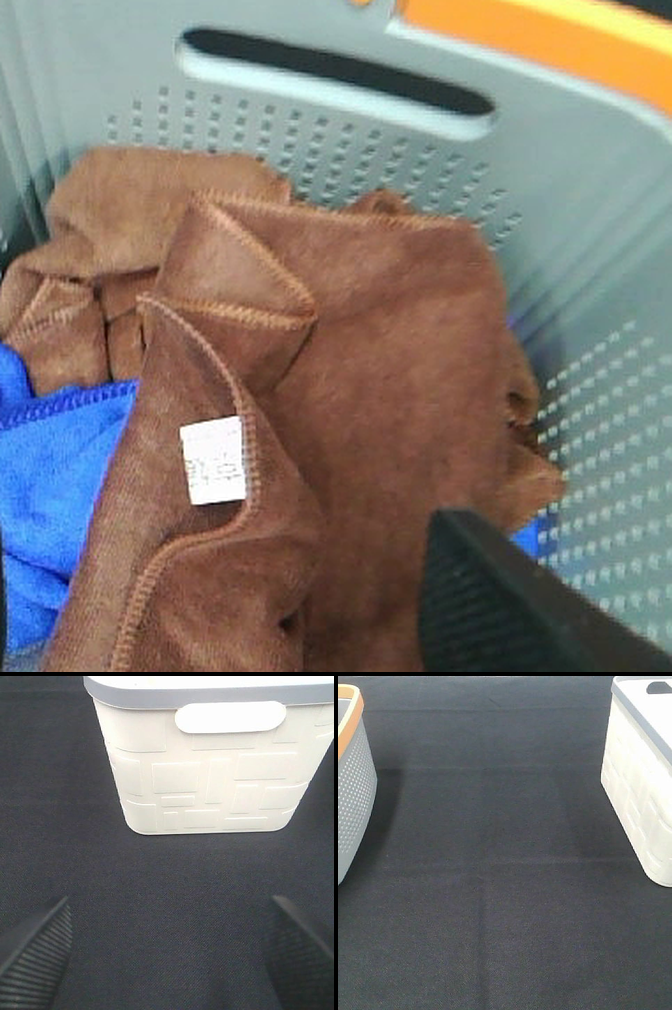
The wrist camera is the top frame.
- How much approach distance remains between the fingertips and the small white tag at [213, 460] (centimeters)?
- About 14.3 cm along the axis.
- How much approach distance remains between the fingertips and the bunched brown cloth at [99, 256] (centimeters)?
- About 23.5 cm along the axis.
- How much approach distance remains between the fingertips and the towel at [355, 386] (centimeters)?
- About 20.5 cm along the axis.
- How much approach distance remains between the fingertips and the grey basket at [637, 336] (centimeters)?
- About 17.4 cm along the axis.
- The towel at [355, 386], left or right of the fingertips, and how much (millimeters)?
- Approximately 59 mm right.
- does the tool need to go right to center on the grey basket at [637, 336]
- yes
